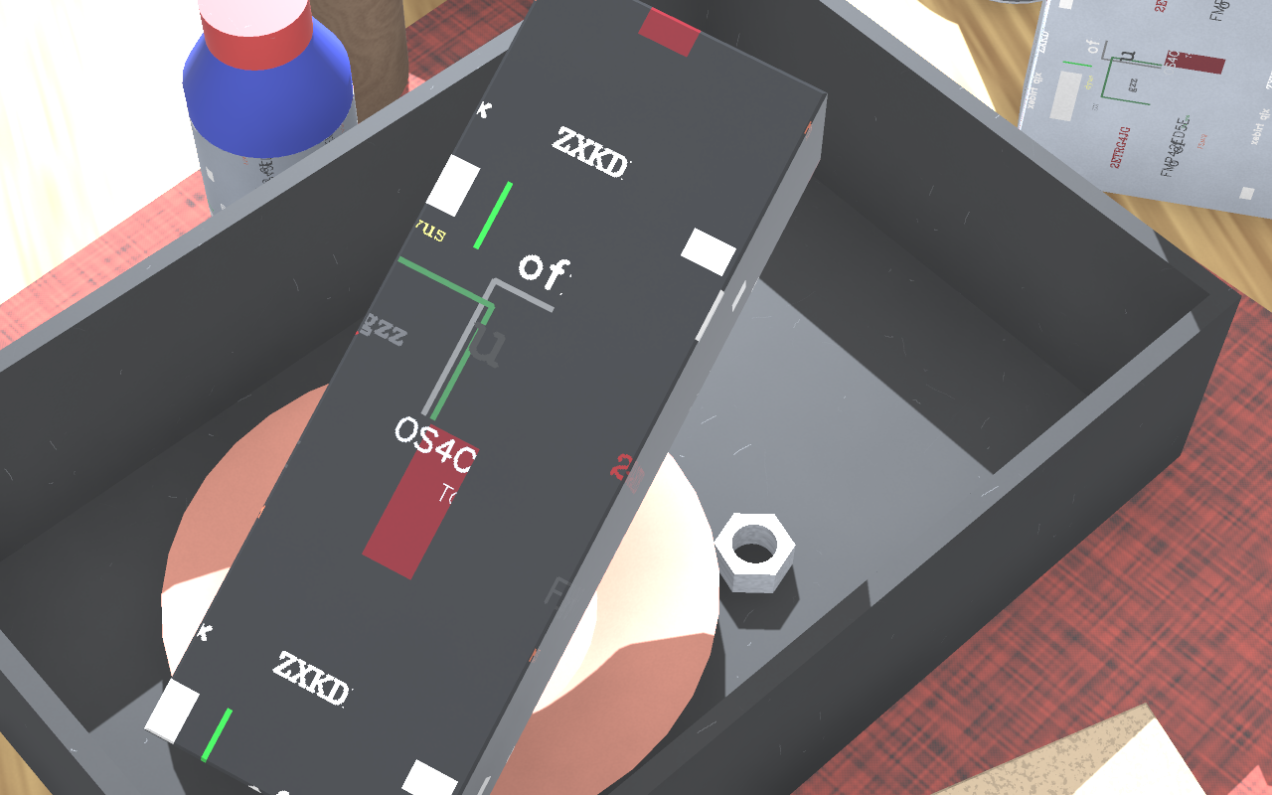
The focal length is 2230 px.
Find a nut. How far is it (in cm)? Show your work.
Position in the image: (762, 536)
Opposite edges: (715, 553), (793, 553)
Apparent size = 793 - 715 = 78 px
True size: about 2.1 cm
Distance = focal length * true size / apparent size = 2230 * 2.1 / 78 = 60.0 cm
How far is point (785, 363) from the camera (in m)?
0.655
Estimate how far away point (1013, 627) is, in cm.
60.9
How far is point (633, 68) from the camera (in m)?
0.502
